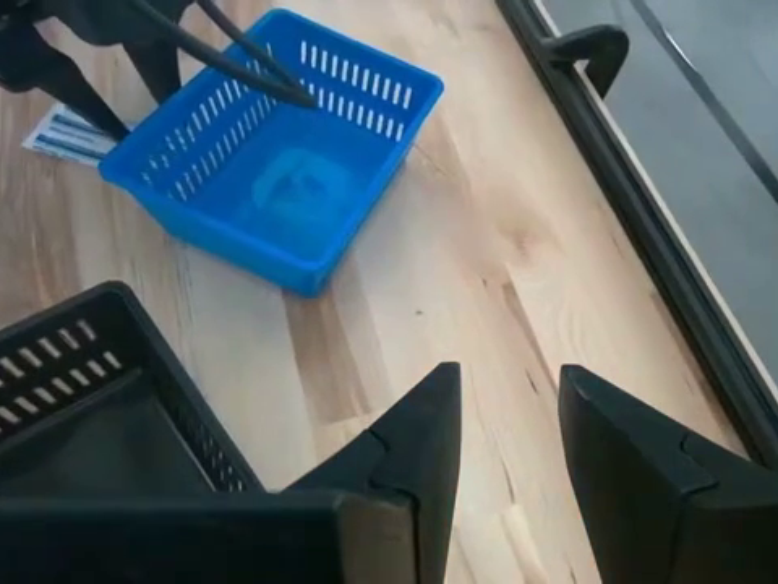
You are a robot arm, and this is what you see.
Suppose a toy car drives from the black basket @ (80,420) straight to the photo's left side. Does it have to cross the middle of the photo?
no
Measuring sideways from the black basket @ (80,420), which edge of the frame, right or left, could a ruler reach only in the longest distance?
right
